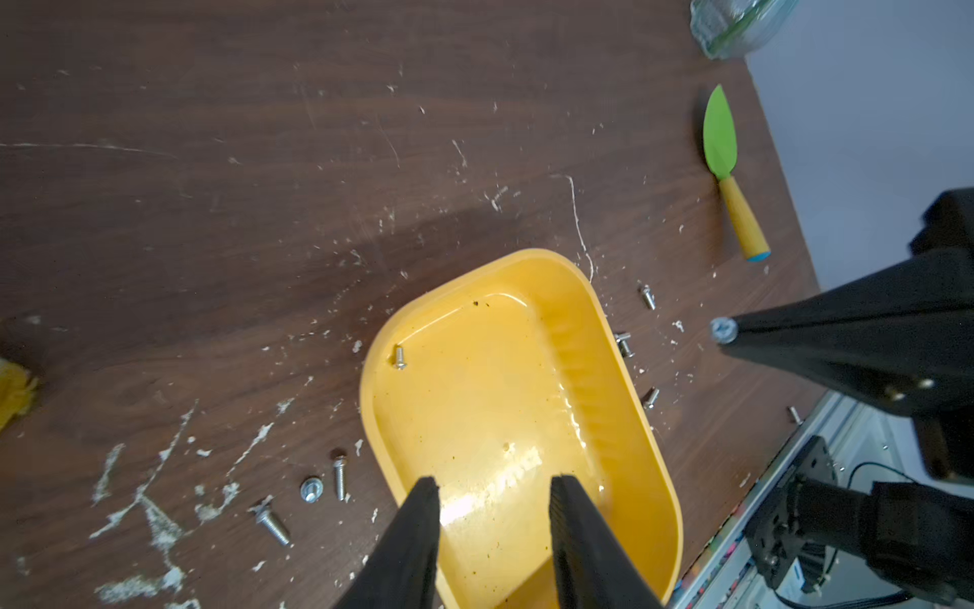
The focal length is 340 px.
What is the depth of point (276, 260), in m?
0.21
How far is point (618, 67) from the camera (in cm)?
37.7
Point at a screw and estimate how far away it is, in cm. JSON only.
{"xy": [265, 516], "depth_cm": 19.0}
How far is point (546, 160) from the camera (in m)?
0.32
